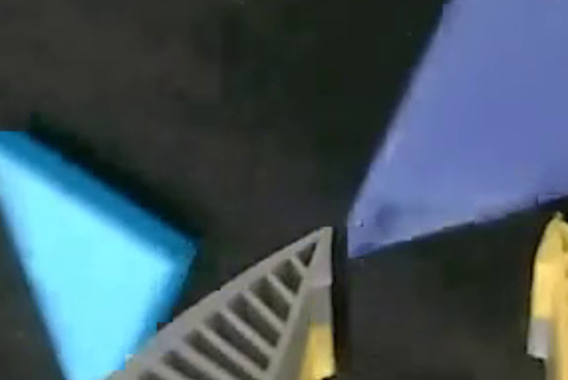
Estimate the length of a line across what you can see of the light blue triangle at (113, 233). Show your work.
True span ≈ 2.3 cm
Edge pixels: (22, 269), (172, 211)
Apparent span = √((172 − 22)² + (269 − 211)²) = 161 px
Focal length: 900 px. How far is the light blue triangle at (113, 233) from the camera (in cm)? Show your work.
Depth = focal length × true span ÷ apparent span = 900 × 2.3 ÷ 161 = 12.9 cm
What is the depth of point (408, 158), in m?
0.129
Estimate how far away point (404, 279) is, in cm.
13.4
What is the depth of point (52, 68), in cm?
13.7
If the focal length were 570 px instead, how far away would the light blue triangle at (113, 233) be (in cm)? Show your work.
Depth = focal length × true span ÷ apparent span = 570 × 2.3 ÷ 161 = 8.1 cm
